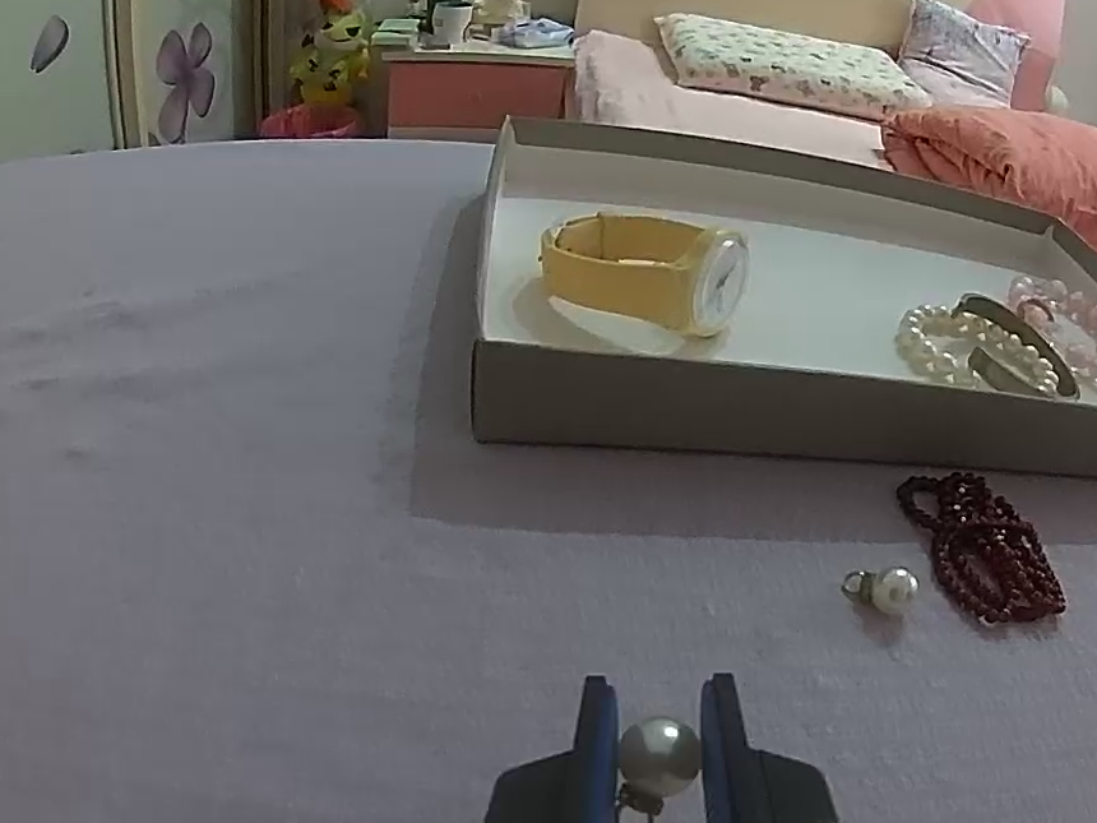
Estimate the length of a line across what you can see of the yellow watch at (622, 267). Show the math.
Real size: about 7.3 cm
Endpoints: (541, 252), (741, 290)
Size in the image = sqrt((741 - 541)^2 + (290 - 252)^2) = 204 px
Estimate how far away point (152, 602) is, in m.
0.163
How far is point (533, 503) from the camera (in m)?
0.211
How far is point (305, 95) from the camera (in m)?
1.683
